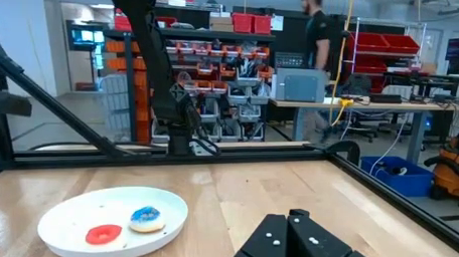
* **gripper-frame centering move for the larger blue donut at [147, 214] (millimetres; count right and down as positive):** -159, 169
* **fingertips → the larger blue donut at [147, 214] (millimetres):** 385
